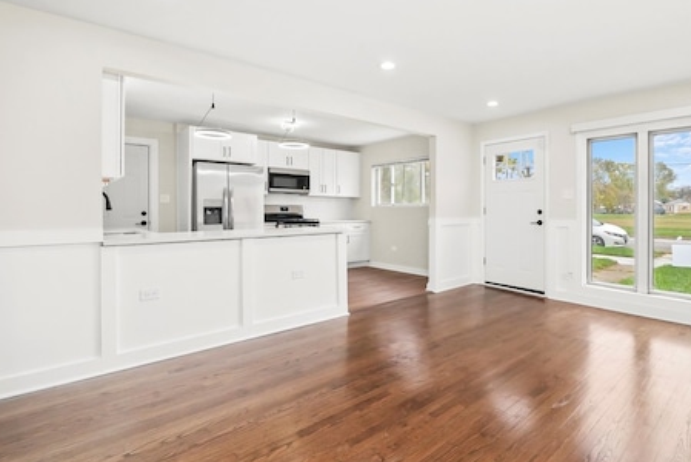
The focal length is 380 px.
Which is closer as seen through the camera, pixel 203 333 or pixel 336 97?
pixel 203 333

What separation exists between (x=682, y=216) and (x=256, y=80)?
4.46 meters

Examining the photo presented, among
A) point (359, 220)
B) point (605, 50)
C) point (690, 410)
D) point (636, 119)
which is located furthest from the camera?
point (359, 220)

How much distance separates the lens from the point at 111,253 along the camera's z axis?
9.60ft

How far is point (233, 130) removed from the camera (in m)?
6.61

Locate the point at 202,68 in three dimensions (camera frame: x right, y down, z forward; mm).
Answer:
(-1137, -1339, 3248)

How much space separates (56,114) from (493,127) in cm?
480

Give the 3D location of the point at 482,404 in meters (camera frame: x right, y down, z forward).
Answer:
(0.82, 1.02, 2.19)

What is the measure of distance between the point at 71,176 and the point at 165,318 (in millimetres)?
1183

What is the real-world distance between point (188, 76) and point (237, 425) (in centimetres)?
258

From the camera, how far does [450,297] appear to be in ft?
15.9

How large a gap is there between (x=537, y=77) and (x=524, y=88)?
13.5 inches

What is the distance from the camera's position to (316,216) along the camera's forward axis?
24.9 ft

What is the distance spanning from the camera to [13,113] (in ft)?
8.62

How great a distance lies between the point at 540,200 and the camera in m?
4.72

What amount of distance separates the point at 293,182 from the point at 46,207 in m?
4.20

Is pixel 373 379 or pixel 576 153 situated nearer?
pixel 373 379

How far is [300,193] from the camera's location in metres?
6.85

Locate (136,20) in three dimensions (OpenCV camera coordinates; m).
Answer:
(-1.40, -1.44, 2.76)

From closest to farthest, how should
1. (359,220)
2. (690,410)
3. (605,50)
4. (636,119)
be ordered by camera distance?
(690,410)
(605,50)
(636,119)
(359,220)

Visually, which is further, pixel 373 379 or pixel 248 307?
pixel 248 307

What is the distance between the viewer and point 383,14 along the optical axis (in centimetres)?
245

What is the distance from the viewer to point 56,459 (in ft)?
6.50
